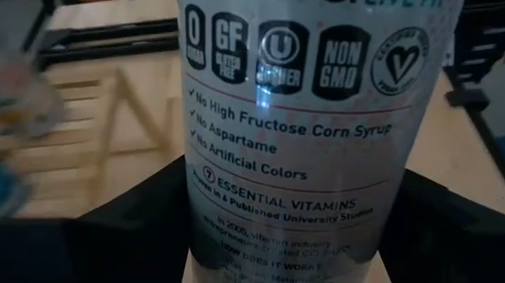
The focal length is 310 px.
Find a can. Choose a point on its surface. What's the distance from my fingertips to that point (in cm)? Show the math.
Where the fingertips would meet: at (286, 169), depth ≈ 11.0 cm
Can: at (318, 22), depth ≈ 5.0 cm
Forward = object depth − fingertip depth = 5.0 − 11.0 = -6.0 cm
Right of the fingertips ≈ 0.0 cm
Down from the fingertips ≈ -3.4 cm
Distance = √(forward² + right² + down²) = √((-6.0)² + 0.0² + (-3.4)²) = 6.9 cm
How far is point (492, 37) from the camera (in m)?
0.615
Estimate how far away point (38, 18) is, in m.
2.191
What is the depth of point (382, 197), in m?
0.071
